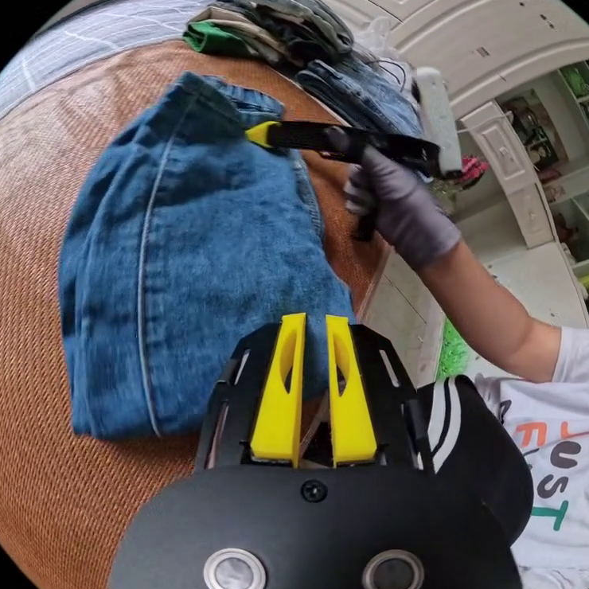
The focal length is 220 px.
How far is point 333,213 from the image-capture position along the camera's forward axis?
635mm

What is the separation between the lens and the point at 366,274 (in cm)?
63.1

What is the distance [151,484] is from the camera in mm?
206

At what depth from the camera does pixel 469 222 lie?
3142mm

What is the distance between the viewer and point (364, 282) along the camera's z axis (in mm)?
616

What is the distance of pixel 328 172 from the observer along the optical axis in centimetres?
67.9

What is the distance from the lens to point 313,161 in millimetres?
657
